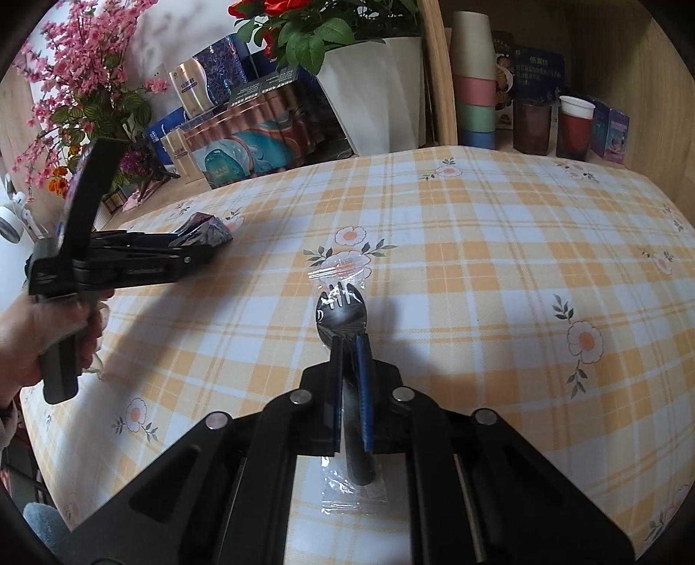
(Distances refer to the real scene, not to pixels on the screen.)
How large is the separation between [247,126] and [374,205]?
0.258 metres

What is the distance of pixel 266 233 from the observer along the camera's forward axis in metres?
0.260

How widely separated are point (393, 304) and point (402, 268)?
3.2cm

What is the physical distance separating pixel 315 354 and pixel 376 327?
0.040m

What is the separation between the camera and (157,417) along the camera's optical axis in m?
0.137

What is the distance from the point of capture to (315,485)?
3.94 inches

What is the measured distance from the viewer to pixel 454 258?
182mm

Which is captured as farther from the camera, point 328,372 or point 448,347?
point 448,347

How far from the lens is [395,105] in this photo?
1.021 ft

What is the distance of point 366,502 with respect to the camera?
0.091m

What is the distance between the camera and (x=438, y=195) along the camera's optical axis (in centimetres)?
24.2

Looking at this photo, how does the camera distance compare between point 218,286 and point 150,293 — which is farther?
point 150,293

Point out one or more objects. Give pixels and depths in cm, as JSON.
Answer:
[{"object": "black plastic fork", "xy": [341, 309], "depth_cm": 13.4}, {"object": "can", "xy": [213, 226], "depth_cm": 25.4}]

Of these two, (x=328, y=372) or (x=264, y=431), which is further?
(x=328, y=372)

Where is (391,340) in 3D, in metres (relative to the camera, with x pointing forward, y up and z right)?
(0.150, -0.035, 0.025)

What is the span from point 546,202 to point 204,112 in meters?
0.713

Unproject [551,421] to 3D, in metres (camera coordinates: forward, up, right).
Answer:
(0.091, -0.072, 0.103)

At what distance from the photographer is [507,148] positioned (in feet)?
1.175
